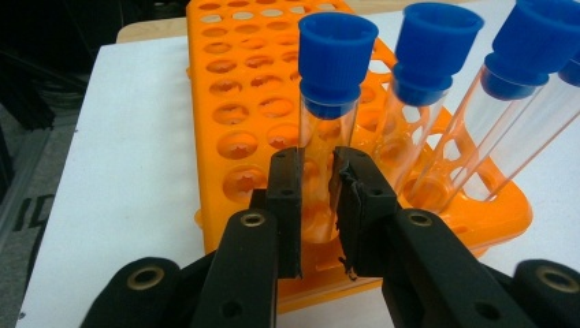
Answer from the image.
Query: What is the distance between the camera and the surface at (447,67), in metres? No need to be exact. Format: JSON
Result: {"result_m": 0.06}
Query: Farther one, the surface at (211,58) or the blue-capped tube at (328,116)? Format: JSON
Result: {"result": "surface at (211,58)"}
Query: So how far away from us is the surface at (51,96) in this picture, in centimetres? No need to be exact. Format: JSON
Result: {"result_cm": 117}
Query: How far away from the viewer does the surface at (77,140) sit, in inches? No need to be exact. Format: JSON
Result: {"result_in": 8}
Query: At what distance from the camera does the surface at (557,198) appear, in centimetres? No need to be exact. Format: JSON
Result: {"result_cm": 17}
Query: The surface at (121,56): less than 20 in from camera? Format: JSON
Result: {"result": true}
